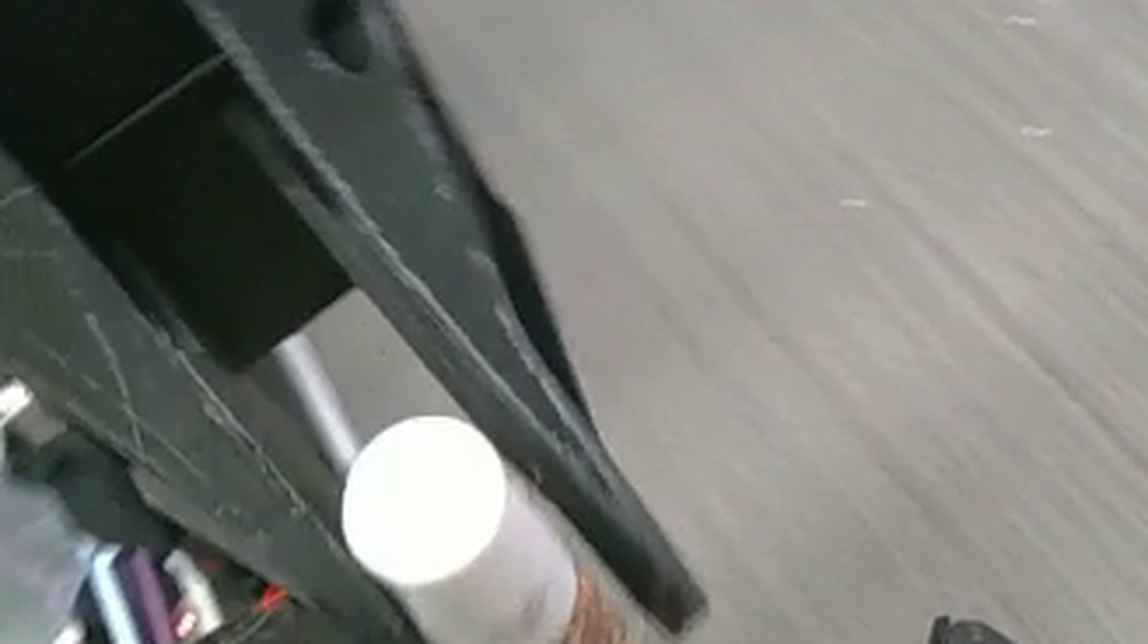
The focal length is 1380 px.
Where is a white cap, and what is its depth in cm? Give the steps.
Location: (435, 519)
Edges: (403, 597), (524, 486)
Apparent size = sqrt((524 - 403)^2 + (597 - 486)^2) = 164 px
True size ≈ 1.5 cm
Depth = focal length * true size / apparent size = 1380 * 1.5 / 164 = 12.6 cm
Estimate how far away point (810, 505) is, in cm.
48.3
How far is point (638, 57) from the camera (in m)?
0.60
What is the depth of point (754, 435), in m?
0.50
